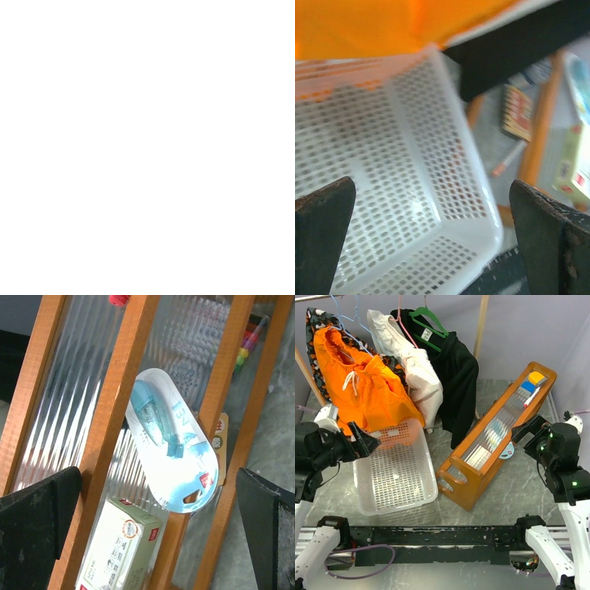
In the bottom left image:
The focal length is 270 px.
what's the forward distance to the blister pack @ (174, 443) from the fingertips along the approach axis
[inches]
Approx. 3.5 inches.

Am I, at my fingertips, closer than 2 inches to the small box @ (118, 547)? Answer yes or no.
No.

